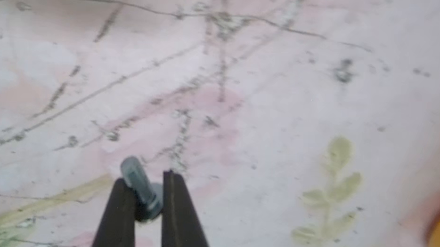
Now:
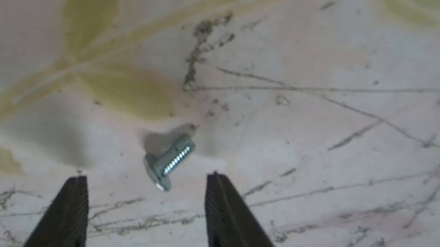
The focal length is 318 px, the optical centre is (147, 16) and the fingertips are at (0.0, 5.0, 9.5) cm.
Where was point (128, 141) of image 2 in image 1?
out of view
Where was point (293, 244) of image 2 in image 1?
[130, 140]
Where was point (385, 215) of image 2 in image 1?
[193, 93]
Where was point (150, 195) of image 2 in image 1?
out of view
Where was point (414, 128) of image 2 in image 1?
[156, 3]
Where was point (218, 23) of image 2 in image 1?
out of view
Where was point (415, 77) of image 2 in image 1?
out of view
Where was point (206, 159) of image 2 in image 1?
out of view
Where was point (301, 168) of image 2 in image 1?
[83, 64]
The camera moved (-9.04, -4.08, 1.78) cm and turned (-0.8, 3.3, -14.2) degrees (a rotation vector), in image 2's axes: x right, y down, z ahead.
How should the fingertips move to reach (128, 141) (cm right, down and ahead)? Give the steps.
In image 1: out of view, so can't triangulate
Estimated depth ≈ 10.0 cm
Right of the camera ≈ -0.6 cm
Down from the camera ≈ 3.7 cm
From the fingertips = (right, down, depth) − fingertips = (-0.6, 3.7, 10.0) − (0.0, 5.0, 9.5) = (-0.6, -1.3, 0.5) cm
Would closing now pinch that exact spot? maybe
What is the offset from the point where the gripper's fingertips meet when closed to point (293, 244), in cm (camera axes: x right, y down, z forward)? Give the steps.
In image 1: (130, 140)
Lens distortion: small
Corrected for the turn = (130, 140) rotated by (0.8, -3.3, 14.2) degrees = (82, 126)
Disparity in x = 82 − 293 = -211 px
Pixels from centre = 82 − 147 = -65 px
Depth = (focal length × move right − pixels from centre × move ahead) ÷ disparity = (318 × (-9.04) − (-65) × 1.78) ÷ (-211) = (-2874.72 − (-115.7)) ÷ (-211) = -2759.02 ÷ (-211) = 13.1 cm
Right of the camera ≈ 6.0 cm
Down from the camera ≈ 8.9 cm
From the fingertips = (right, down, depth) − fingertips = (6.0, 8.9, 13.1) − (0.0, 5.0, 9.5) = (6.0, 3.9, 3.6) cm
Would closing now pinch that exact spot? no
